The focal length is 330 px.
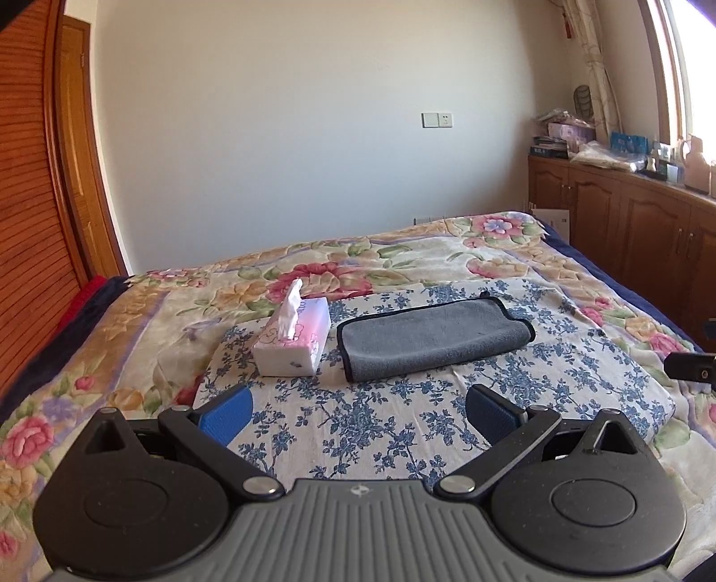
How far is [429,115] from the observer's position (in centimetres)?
154.2

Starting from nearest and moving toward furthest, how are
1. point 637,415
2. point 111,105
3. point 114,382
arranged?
1. point 637,415
2. point 114,382
3. point 111,105

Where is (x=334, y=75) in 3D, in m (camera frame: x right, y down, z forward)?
(-0.139, -1.195, 1.389)

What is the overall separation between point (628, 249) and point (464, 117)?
3.609 feet

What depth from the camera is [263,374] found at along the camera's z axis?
1.585 feet

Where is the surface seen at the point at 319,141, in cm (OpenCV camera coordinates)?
(-21.4, -86.6, 155.3)

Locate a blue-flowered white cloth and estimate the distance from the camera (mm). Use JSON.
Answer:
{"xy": [381, 421], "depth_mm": 383}

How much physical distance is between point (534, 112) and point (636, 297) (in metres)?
1.538

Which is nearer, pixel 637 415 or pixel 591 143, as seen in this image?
pixel 637 415

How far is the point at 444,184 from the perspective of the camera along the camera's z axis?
173.3 cm

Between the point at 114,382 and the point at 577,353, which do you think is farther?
the point at 114,382

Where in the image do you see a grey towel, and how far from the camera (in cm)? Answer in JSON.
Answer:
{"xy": [432, 337], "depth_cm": 51.8}

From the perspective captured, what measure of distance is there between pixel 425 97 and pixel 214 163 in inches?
46.23

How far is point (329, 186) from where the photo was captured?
1671 mm

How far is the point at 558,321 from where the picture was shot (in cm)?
52.6

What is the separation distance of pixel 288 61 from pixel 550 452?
1.847 m

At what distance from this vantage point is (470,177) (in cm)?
172.4

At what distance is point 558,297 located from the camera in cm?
57.4

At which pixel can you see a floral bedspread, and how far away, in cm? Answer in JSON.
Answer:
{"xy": [447, 264], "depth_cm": 83.5}

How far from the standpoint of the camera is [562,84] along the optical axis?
1.450 m
